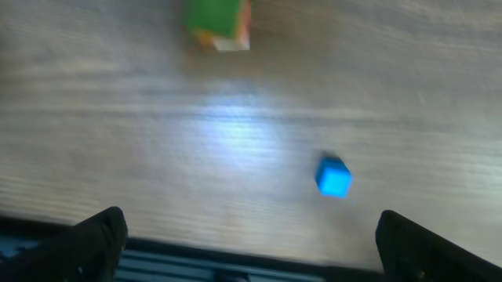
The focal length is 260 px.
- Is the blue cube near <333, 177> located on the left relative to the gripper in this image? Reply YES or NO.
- NO
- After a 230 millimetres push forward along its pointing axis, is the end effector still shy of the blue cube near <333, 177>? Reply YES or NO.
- NO
